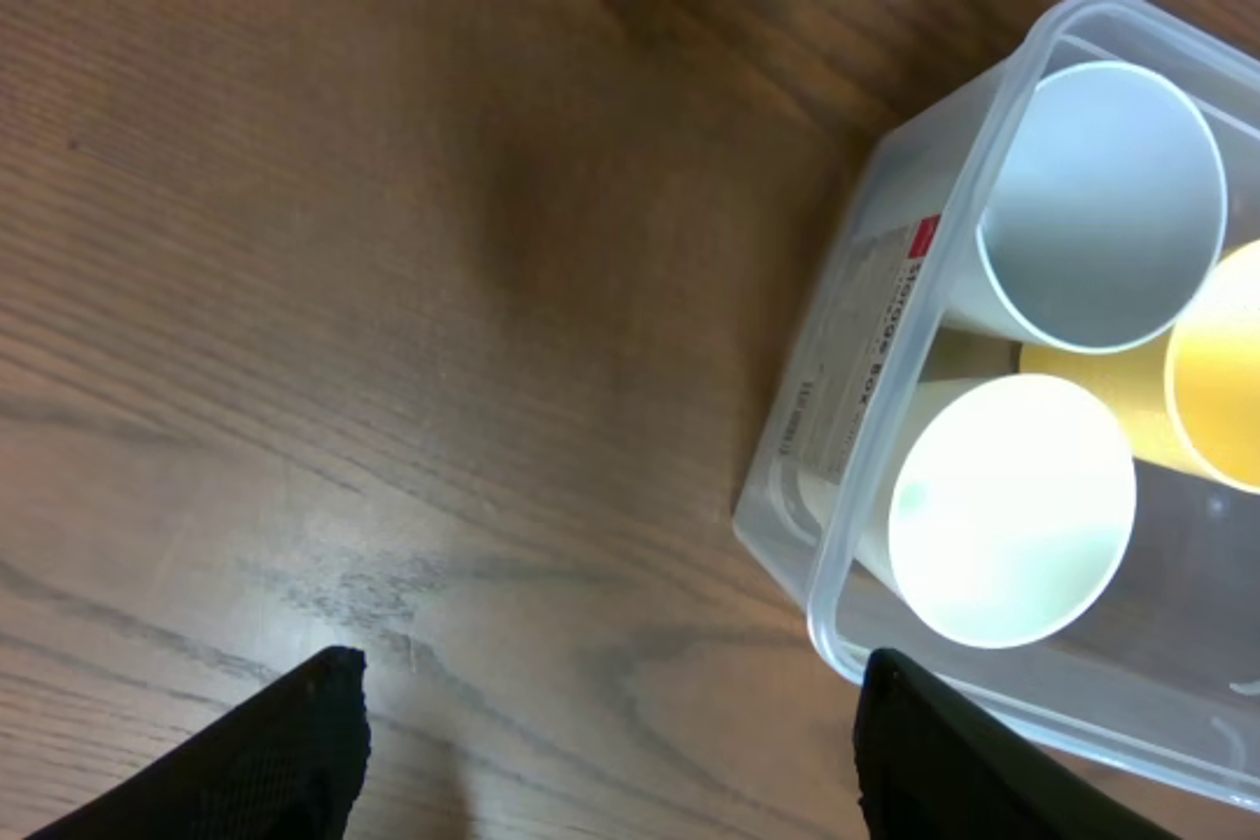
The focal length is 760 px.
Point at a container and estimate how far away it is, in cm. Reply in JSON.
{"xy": [1184, 684], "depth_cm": 33.2}
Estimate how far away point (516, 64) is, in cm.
25.7
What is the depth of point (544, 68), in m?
0.26
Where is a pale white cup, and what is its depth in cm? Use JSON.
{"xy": [1002, 516], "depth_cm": 21.3}
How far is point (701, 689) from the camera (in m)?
0.29
